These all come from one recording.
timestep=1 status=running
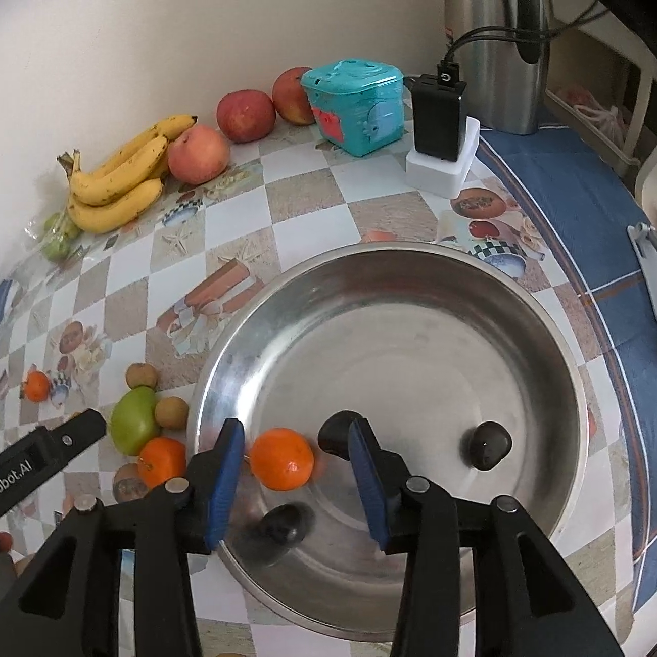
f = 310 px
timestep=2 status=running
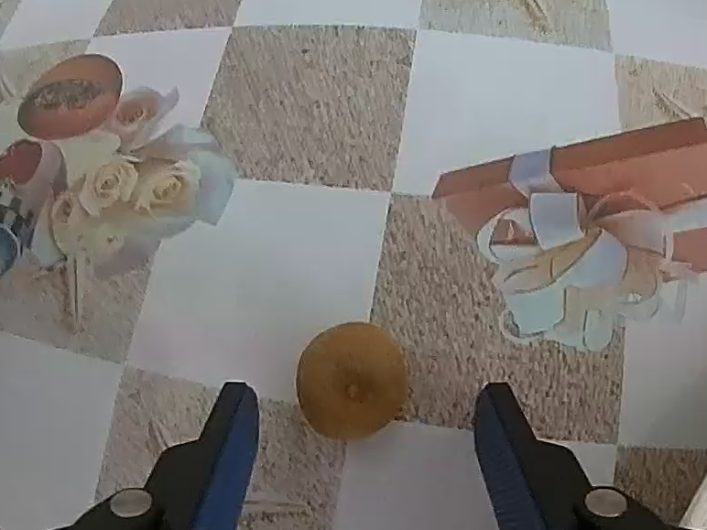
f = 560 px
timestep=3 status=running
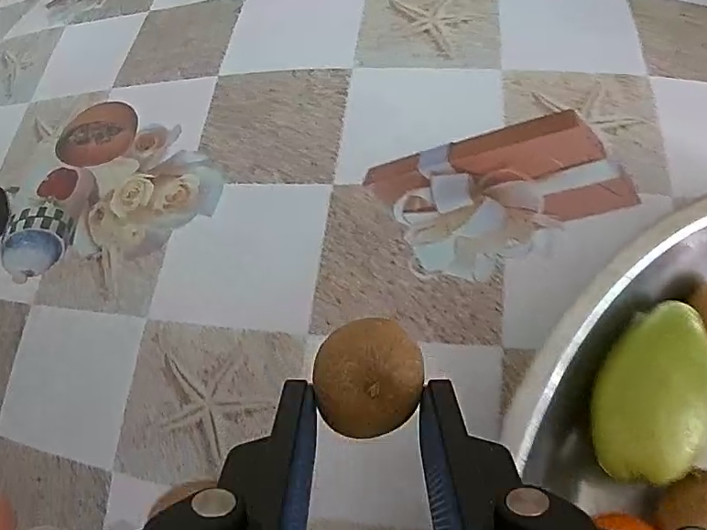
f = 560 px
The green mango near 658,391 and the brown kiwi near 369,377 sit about 0.082 m from each other.
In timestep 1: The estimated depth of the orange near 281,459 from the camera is 0.158 m.
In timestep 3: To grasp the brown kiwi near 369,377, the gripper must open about 0.024 m.
